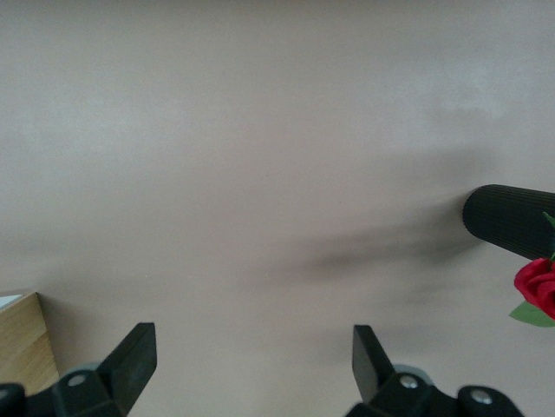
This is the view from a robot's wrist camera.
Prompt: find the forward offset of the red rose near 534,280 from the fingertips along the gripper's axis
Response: About 2.1 in, forward only.

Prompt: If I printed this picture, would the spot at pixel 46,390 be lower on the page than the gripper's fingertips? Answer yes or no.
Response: Yes.

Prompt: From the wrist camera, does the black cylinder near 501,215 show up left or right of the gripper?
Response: For the black cylinder near 501,215, it's right.

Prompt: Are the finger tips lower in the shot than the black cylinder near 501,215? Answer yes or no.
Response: Yes.

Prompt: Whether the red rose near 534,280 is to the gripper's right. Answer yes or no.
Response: yes

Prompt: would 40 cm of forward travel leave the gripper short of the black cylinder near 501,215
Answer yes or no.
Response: no

